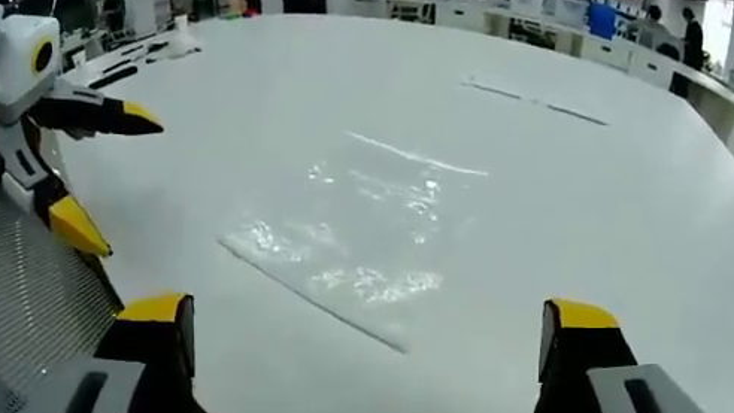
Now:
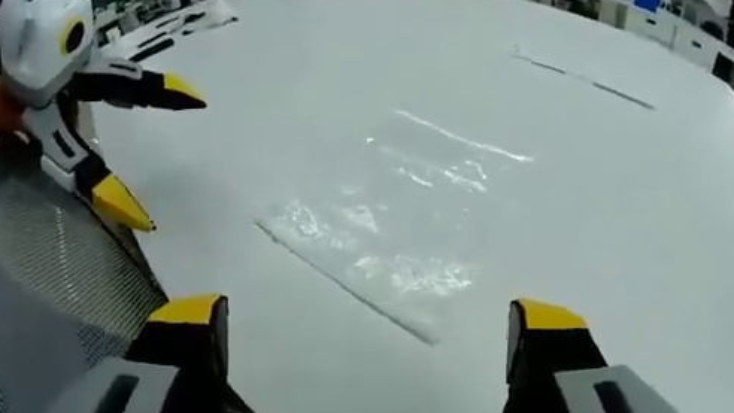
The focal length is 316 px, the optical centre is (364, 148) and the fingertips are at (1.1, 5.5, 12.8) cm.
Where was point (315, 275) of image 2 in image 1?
[277, 287]
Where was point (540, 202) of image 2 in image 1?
[501, 214]
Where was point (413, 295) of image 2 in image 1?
[378, 305]
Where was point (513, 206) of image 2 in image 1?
[474, 219]
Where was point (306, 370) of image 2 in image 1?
[271, 381]
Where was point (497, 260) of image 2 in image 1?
[461, 269]
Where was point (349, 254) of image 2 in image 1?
[311, 267]
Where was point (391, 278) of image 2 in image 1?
[353, 289]
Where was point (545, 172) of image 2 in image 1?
[503, 187]
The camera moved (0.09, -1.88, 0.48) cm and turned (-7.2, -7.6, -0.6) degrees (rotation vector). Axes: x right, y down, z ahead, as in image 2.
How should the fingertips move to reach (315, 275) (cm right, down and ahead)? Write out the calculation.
In image 1: (277, 287)
Lens distortion: too large to triangulate
Depth: about 20.8 cm
Right of the camera: about -3.4 cm
Down from the camera: about 8.9 cm
From the fingertips = (right, down, depth) - fingertips = (-3.4, 8.9, 20.8) - (1.1, 5.5, 12.8) = (-4.5, 3.4, 8.0) cm
If I closed now, would that point be between the fingertips? no
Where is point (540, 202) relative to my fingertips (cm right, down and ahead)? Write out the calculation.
In image 1: (501, 214)
Lens distortion: significant, but it mostly cancels in the depth
Corrected for the turn = (501, 214) rotated by (7.2, 7.6, 0.6) degrees = (550, 178)
Disparity in y = 178 - 202 = -24 px
Pixels from centre = 178 - 148 = 30 px
Depth = (focal length * move down - pixels from centre * move ahead) / disparity = (316 * (-1.88) - 30 * 0.48) / (-24) = (-594.08 - 14.4) / (-24) = -608.48 / (-24) = 25.4 cm
Right of the camera: about 16.1 cm
Down from the camera: about 4.9 cm
From the fingertips = (right, down, depth) - fingertips = (16.1, 4.9, 25.4) - (1.1, 5.5, 12.8) = (15.0, -0.6, 12.6) cm
If I closed now, would that point be between the fingertips? no
